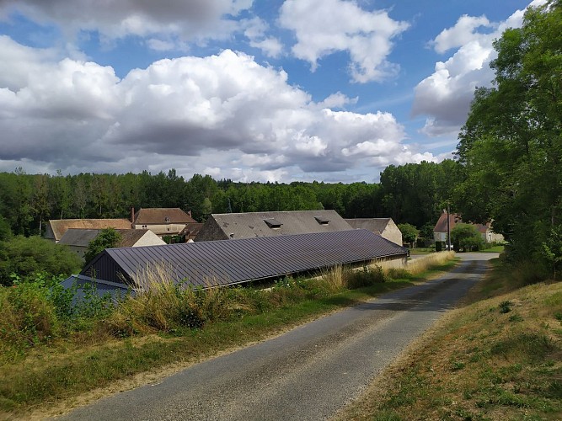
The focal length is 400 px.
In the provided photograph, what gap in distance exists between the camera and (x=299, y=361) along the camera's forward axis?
25.1 feet

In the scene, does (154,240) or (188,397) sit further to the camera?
(154,240)

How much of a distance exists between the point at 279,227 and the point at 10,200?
58809 mm

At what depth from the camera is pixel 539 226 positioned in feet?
52.9

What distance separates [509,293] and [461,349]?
356 inches

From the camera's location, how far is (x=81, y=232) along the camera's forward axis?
59.5 m

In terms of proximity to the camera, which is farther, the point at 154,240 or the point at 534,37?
the point at 154,240

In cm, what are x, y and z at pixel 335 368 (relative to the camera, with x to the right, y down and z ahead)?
(100, 287, 719)

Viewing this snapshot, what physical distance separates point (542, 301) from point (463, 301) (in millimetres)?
5669

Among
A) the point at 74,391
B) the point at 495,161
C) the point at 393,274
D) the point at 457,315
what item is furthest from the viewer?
the point at 393,274

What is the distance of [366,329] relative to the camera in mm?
10375

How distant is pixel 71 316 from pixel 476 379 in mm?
8465

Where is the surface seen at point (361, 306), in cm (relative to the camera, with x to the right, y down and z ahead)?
(298, 353, 1458)

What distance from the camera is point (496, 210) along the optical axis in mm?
23609

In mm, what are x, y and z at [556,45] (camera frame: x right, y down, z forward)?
(10847, -6518, 15562)

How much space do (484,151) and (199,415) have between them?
63.8 ft

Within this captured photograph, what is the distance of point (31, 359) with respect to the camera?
7.25m

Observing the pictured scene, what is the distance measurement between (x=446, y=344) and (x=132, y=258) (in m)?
11.5

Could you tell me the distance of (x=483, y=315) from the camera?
35.8 feet

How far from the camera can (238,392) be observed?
6105 mm

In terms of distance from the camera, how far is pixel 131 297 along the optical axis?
10.3m

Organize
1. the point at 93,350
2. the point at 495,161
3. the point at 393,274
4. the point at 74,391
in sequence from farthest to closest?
the point at 393,274, the point at 495,161, the point at 93,350, the point at 74,391
